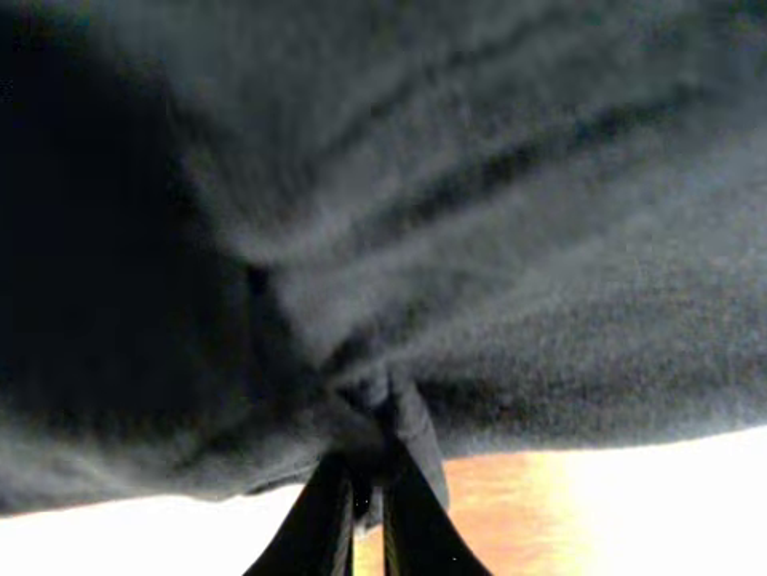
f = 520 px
Q1. Measure how far the garment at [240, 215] is from the gripper's fingertips.
1) 3.1 cm
2) 5.2 cm
A1. 2

